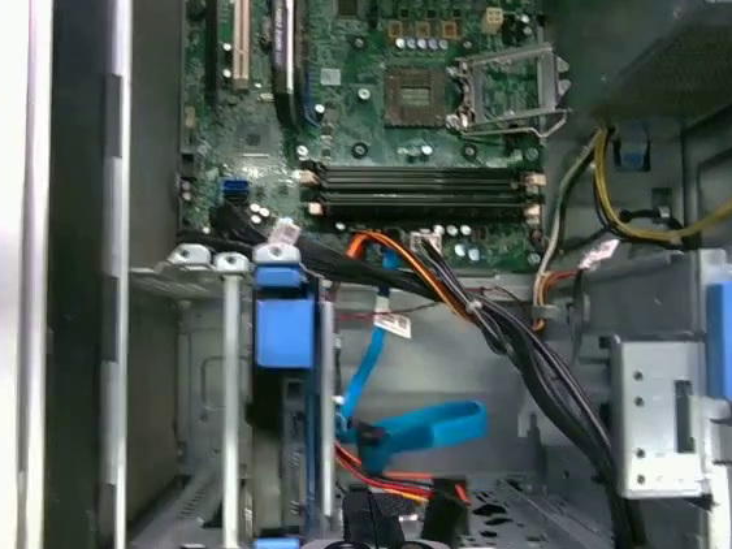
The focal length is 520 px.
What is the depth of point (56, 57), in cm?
18.6
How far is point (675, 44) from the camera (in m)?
0.24
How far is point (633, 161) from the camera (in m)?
0.36
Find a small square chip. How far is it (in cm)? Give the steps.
Pixel: (416, 98)
Edges: (385, 96), (445, 96)
Span in the image = 445 - 385 = 60 px
Real span ≈ 4.1 cm
Distance from the camera = focal length · real span / span in the image = 520 · 4.1 / 60 = 35.5 cm
